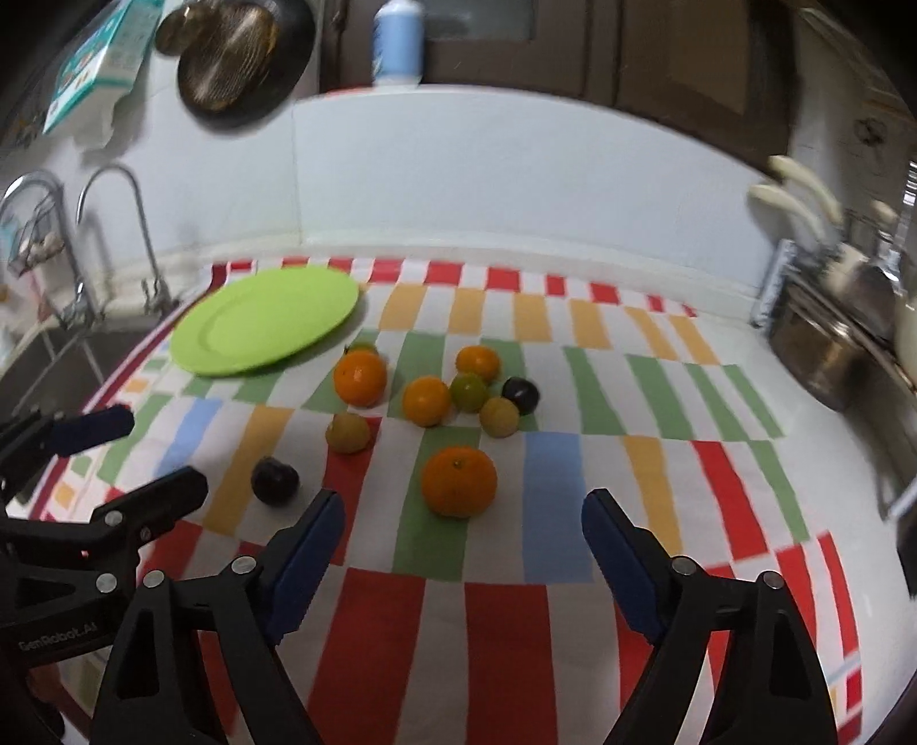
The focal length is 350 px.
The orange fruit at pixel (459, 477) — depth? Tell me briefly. Estimated at 0.178 meters.
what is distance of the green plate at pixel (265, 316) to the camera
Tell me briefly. Depth: 0.339 meters.
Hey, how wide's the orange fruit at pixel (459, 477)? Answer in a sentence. It measures about 0.040 meters.
